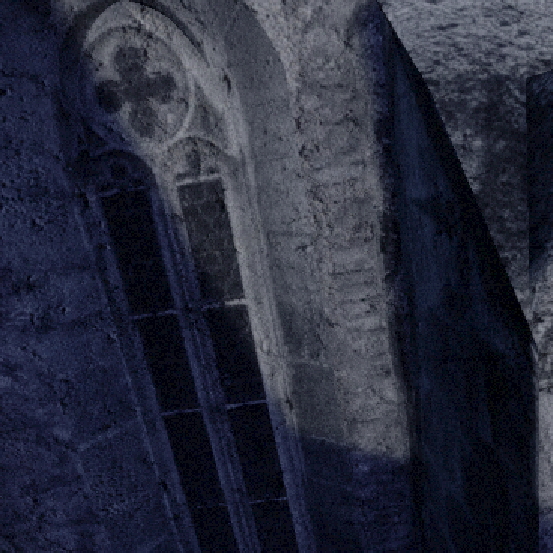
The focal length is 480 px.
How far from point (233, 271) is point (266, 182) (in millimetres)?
488

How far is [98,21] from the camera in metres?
2.47

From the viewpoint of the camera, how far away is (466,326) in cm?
159

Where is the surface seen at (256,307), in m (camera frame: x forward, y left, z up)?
(2.60, 0.10, -0.18)

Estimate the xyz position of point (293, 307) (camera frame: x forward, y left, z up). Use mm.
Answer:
(2463, -98, -169)

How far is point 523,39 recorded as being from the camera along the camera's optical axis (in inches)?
65.4

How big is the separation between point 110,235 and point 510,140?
1934mm

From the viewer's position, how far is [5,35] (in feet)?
7.50

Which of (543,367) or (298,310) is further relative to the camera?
(298,310)

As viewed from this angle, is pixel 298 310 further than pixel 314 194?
Yes

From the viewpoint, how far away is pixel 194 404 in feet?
8.96

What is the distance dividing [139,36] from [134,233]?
2.84 feet

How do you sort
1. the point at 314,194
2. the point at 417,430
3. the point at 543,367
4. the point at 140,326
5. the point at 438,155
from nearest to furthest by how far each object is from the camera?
1. the point at 543,367
2. the point at 438,155
3. the point at 314,194
4. the point at 417,430
5. the point at 140,326

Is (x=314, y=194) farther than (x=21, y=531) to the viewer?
No

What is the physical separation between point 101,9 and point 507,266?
7.05 ft

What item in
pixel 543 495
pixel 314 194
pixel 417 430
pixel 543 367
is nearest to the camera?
pixel 543 367

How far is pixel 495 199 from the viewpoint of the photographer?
4.28 ft

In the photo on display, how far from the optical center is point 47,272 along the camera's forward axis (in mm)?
2432

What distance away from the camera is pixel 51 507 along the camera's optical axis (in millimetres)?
2535

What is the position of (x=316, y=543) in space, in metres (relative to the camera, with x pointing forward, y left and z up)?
(2.79, -0.25, -1.68)

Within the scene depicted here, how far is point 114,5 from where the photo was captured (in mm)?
2454

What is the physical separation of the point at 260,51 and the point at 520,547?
2157 mm

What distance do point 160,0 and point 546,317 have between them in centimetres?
214
